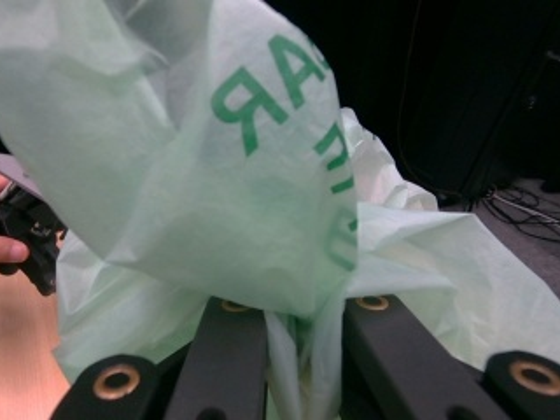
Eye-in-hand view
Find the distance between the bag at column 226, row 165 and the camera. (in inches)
2.4
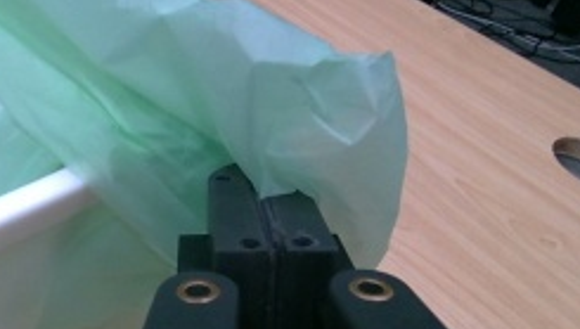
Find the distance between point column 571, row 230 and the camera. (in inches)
13.6
